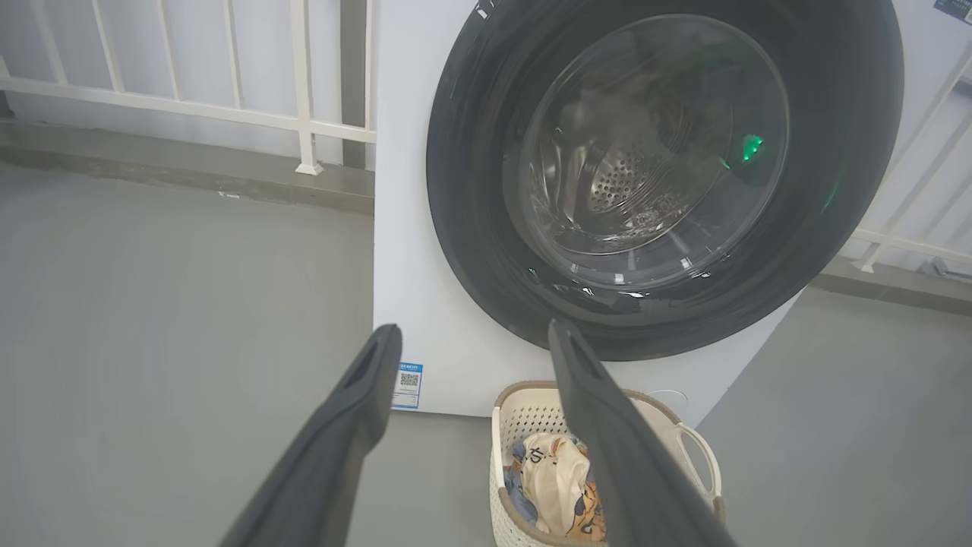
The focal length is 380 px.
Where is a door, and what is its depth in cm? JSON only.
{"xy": [471, 191], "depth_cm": 38.2}
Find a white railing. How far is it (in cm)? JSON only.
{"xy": [228, 114], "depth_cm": 105.2}
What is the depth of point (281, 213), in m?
1.08
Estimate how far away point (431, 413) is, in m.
0.62
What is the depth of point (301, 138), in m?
1.11
